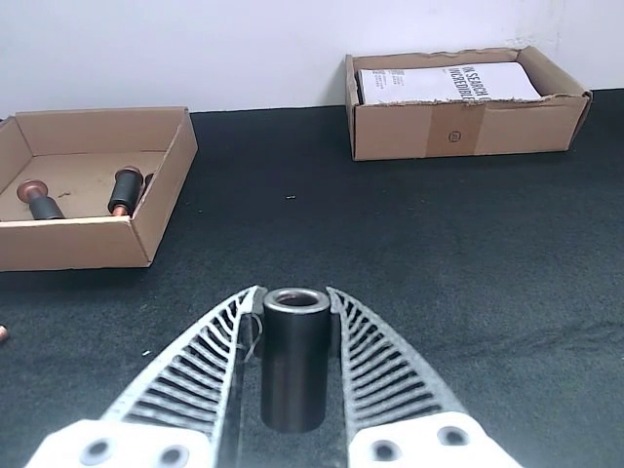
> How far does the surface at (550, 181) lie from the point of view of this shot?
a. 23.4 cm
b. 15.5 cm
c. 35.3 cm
c
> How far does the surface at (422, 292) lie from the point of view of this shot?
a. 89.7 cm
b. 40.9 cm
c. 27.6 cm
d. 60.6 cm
c
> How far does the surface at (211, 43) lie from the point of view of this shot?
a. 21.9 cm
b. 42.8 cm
b
